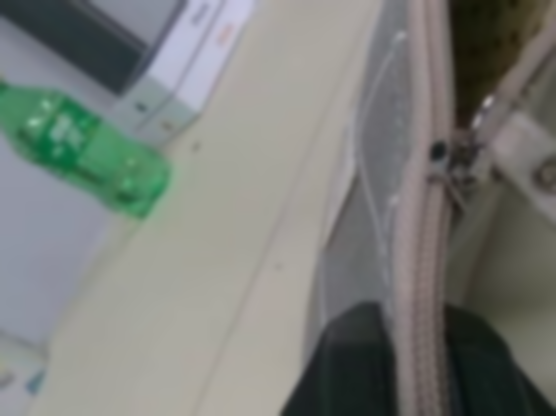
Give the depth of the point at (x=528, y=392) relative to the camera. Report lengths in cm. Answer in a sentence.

Looking through the camera, the point at (x=528, y=392) is about 7 cm away.

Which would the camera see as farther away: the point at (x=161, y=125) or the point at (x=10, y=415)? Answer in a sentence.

Given the point at (x=161, y=125) and the point at (x=10, y=415), the farther one from the lens is the point at (x=161, y=125).

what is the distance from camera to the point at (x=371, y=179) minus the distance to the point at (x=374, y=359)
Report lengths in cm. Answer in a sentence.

The extra depth of the point at (x=371, y=179) over the point at (x=374, y=359) is 5 cm.

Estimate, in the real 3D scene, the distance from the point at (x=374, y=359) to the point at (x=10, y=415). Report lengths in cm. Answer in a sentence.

A string stretched from the point at (x=374, y=359) to the point at (x=10, y=415) would measure 52 cm.

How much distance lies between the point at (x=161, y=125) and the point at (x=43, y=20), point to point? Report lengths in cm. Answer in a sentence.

The direct distance between the point at (x=161, y=125) and the point at (x=43, y=20) works out to 45 cm.

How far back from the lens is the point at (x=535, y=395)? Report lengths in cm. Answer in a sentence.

In this image, the depth of the point at (x=535, y=395) is roughly 7 cm.

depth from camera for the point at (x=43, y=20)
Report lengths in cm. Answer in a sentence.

The distance between the camera and the point at (x=43, y=20) comes out to 95 cm.

